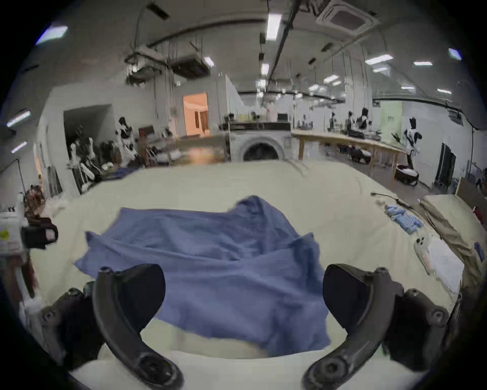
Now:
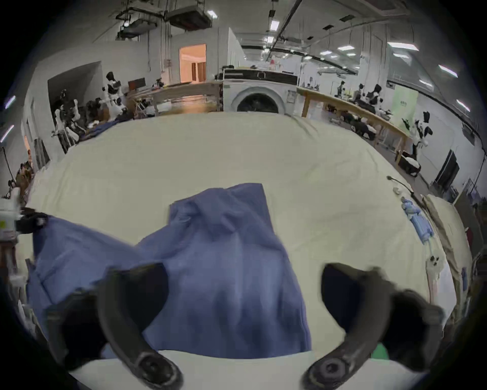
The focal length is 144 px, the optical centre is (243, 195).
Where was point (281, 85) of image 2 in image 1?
[278, 133]
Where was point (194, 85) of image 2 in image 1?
[202, 138]
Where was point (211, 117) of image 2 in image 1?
[225, 168]
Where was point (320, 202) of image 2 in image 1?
[311, 219]
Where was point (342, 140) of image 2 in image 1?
[331, 173]
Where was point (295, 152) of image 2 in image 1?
[293, 190]
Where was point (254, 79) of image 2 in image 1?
[254, 129]
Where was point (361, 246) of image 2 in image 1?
[343, 240]
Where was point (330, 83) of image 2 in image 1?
[322, 118]
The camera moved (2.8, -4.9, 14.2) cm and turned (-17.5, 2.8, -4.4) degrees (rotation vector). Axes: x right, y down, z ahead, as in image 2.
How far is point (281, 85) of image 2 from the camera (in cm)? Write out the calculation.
In image 1: (278, 133)
Lens distortion: too large to triangulate
Depth by eye: about 88.1 cm
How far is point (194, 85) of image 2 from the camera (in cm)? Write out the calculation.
In image 1: (202, 138)
Lens distortion: too large to triangulate
Depth by eye: about 97.1 cm
